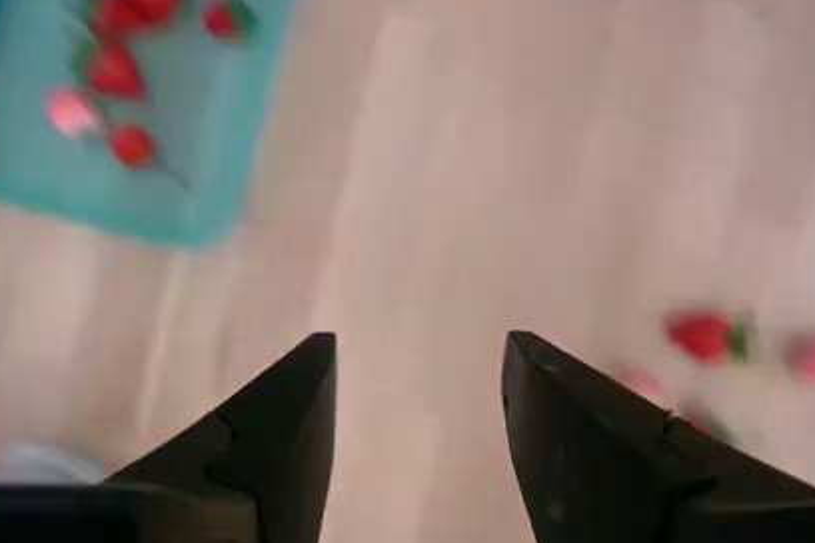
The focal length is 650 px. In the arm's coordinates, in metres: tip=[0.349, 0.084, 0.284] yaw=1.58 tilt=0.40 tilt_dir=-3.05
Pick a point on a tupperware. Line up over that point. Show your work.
Tupperware: pixel (184, 108)
Spot straight below the gripper: (400, 308)
Offset right in the image ≈ -0.134 m
Offset up in the image ≈ 0.123 m
Image right, in the arm's axes = (cos(yaw), sin(yaw)) = (cos(1.58), sin(1.58)) = (-0.009, 1.000)
Image up, in the arm's axes = (-sin(yaw), cos(yaw)) = (-1.000, -0.009)
Move = offset right × image right + offset up × image up = -0.134 × (-0.009, 1.000) + 0.123 × (-1.000, -0.009) = (-0.122, -0.135) m
Goal = tip + move = (0.349, 0.084) + (-0.122, -0.135) = (0.227, -0.051) m
Length of the move = √((-0.122)² + (-0.135)²) = 0.182 m
Already lined up (within 0.02 m)? 0.182 ≥ 0.02, so no
